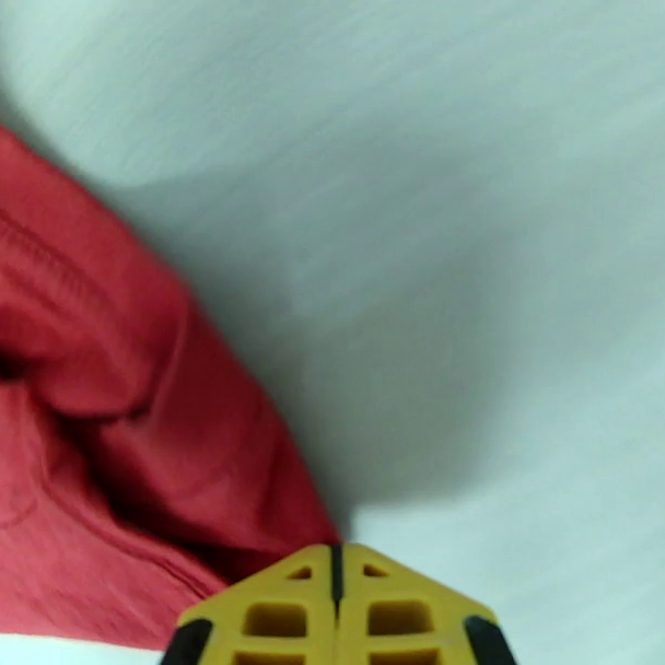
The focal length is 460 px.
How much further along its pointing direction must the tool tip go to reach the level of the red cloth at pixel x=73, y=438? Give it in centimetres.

1.6 cm

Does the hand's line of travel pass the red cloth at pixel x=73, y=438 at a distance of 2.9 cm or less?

nope

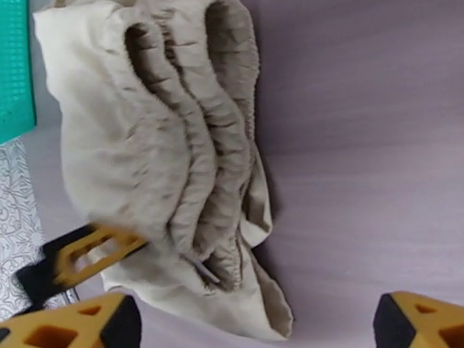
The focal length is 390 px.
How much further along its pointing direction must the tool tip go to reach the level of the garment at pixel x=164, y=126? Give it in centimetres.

11.2 cm

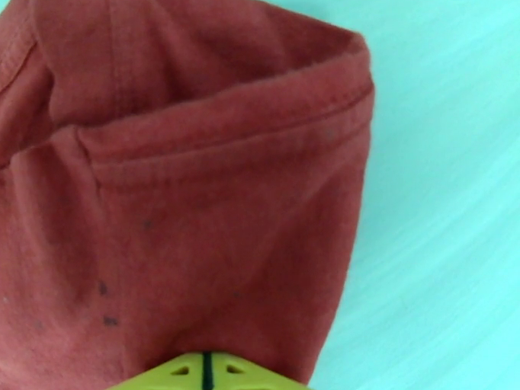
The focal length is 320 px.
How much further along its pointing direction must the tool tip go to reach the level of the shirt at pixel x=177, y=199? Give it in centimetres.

1.0 cm

